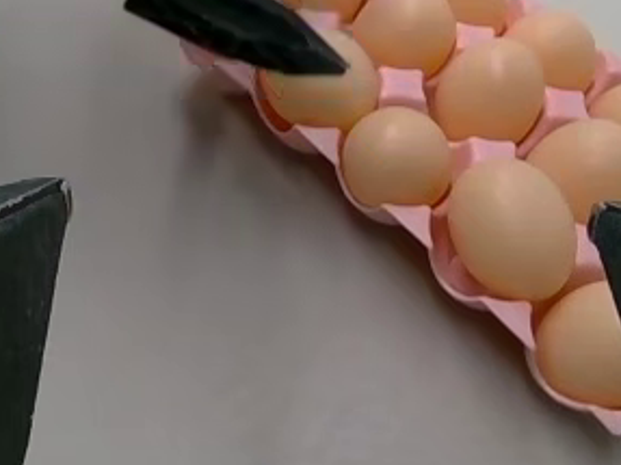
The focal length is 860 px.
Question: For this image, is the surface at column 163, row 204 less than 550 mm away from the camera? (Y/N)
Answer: Y

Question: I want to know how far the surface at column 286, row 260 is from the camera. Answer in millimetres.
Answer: 313 mm

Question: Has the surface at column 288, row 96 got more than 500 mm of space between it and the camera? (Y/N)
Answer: N

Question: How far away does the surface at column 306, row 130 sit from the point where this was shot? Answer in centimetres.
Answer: 31.0 cm

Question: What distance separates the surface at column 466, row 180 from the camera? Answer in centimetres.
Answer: 28.9 cm

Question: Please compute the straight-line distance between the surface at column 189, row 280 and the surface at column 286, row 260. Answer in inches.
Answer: 1.4 in

